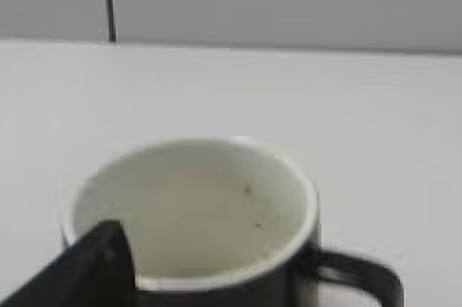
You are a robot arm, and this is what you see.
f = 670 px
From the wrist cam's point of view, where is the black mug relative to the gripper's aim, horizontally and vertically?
The offset is 3.0 cm to the left and 4.6 cm down.

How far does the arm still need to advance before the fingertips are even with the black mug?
Estimated 5.3 cm.

